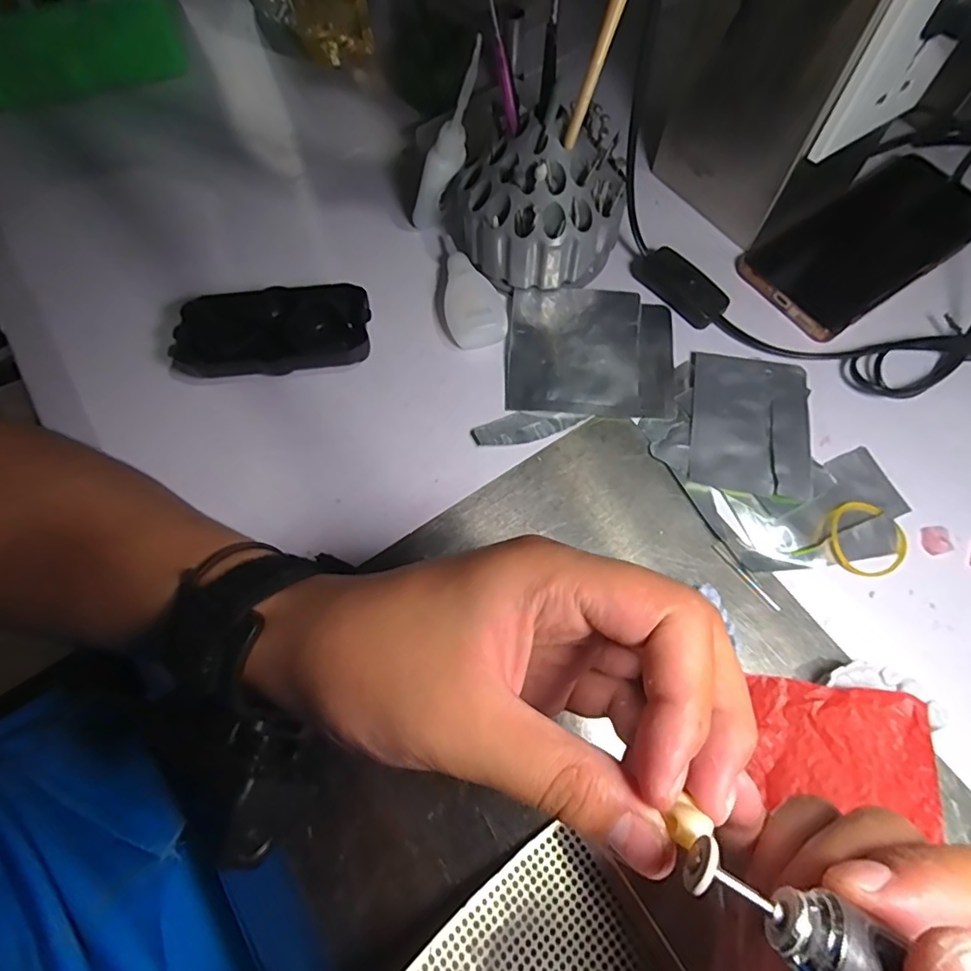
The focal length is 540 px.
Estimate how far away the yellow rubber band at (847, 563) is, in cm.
28.5
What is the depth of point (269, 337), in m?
0.320
